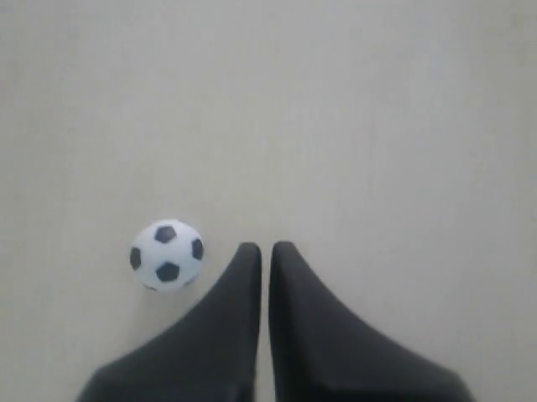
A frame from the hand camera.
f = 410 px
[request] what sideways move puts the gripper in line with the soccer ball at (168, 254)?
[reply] 4.6 centimeters left
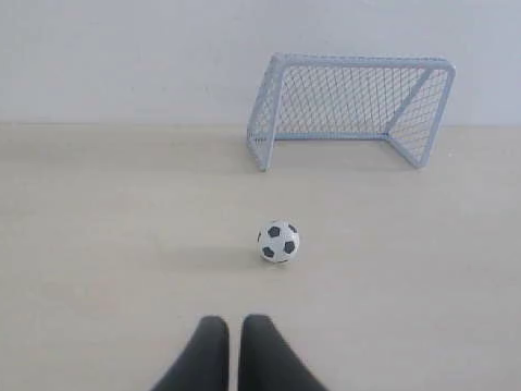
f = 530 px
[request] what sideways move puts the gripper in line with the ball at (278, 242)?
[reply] 3.3 centimeters right
